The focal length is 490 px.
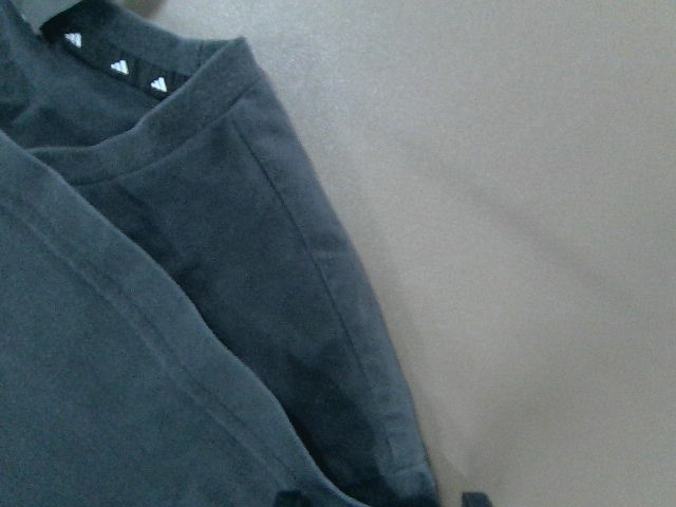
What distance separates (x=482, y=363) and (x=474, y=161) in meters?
0.066

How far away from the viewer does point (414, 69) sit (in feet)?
0.552

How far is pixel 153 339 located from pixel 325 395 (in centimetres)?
6.1

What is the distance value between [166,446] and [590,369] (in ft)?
0.453

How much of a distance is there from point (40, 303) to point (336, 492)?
12.1 cm

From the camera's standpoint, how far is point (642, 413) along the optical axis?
148 millimetres

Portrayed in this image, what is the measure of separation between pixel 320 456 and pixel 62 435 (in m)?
0.089

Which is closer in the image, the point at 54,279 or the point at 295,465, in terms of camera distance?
the point at 295,465

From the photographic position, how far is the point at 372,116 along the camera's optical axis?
6.63 inches

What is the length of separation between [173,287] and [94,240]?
34mm

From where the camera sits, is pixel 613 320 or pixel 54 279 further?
pixel 54 279

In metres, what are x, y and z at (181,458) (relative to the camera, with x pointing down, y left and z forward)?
(0.067, 0.051, 0.159)

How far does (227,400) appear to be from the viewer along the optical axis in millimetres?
156

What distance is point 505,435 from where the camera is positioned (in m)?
0.153

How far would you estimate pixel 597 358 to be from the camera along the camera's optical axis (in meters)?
0.152

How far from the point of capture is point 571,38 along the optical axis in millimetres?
162

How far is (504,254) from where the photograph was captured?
158 mm

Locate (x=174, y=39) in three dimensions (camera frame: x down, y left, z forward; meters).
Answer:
(-0.077, 0.059, 0.176)

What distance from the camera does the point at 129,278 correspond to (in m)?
0.169

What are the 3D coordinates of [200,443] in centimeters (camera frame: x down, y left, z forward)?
(6.2, 4.5, 15.8)
